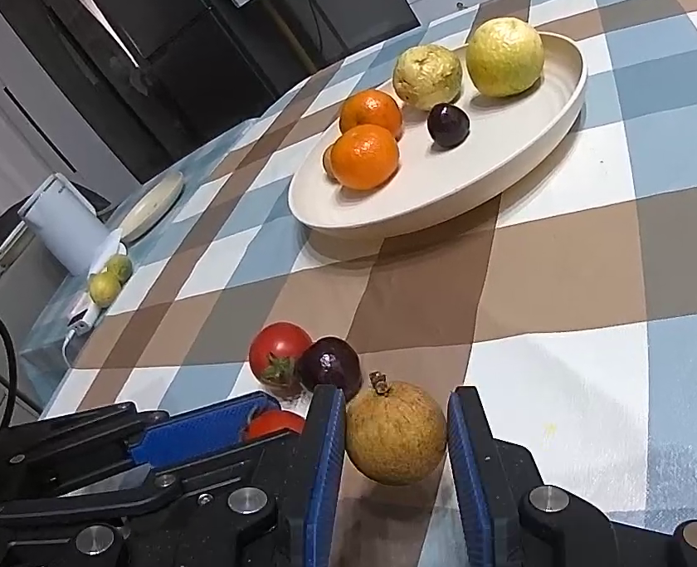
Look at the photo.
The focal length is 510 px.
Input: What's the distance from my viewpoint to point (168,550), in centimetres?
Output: 7.4 cm
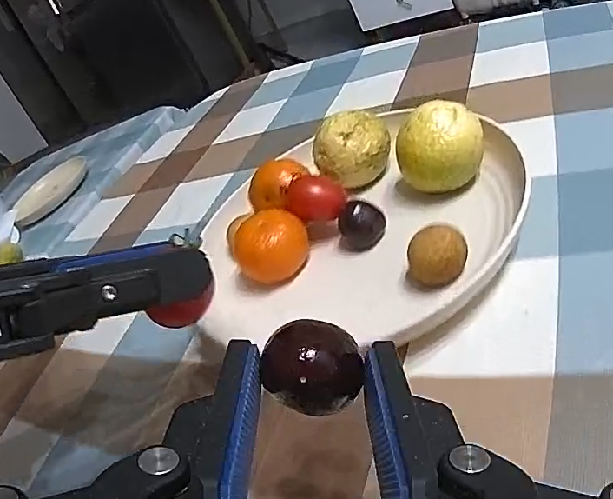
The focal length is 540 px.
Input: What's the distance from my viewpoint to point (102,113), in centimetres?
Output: 256.5 cm
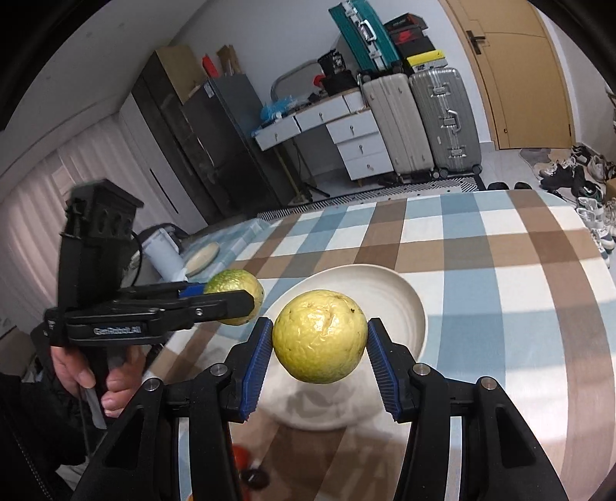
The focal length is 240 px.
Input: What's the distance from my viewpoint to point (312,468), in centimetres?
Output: 14.6 cm
